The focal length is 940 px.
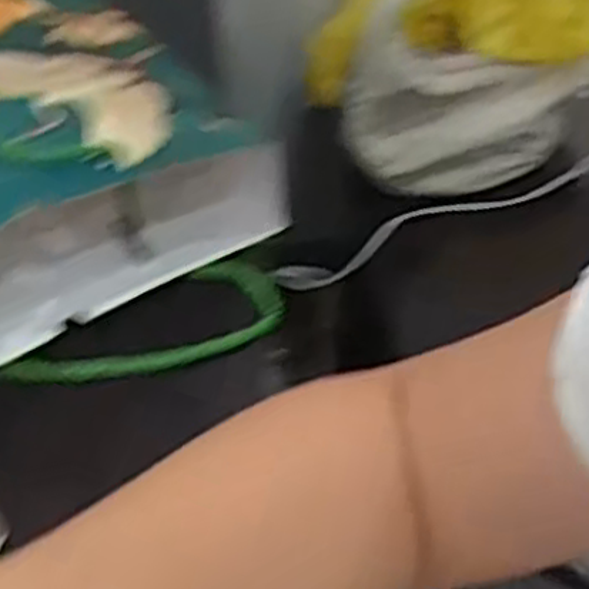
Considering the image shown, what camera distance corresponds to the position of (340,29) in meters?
0.97

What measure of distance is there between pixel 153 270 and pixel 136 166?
7.1cm

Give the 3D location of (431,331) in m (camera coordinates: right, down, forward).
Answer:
(0.181, 0.050, 1.281)

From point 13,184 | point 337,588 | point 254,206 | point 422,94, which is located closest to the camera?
point 337,588

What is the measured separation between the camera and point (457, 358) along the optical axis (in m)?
0.35

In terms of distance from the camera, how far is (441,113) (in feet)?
3.13

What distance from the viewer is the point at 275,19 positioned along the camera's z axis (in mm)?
1208

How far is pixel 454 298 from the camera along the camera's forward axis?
120.4 cm

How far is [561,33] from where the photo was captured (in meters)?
0.93

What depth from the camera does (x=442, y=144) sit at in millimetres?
972

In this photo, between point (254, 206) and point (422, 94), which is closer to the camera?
point (254, 206)

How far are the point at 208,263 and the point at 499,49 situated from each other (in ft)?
1.96

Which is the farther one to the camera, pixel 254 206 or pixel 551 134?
pixel 551 134

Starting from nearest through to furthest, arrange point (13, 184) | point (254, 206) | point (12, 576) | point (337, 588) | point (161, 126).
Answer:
1. point (12, 576)
2. point (337, 588)
3. point (13, 184)
4. point (161, 126)
5. point (254, 206)

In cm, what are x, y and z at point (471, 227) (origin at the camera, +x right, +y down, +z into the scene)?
(18.7, -7.1, 102.8)

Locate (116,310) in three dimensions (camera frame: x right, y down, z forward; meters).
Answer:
(-0.085, 0.007, 0.444)

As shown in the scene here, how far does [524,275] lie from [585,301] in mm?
884

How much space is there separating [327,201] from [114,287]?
588mm

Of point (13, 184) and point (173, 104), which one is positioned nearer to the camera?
point (13, 184)

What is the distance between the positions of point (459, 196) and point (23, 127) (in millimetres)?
665

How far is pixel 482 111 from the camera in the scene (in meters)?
0.97

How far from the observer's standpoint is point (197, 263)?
0.47 meters

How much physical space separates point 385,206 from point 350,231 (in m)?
0.05
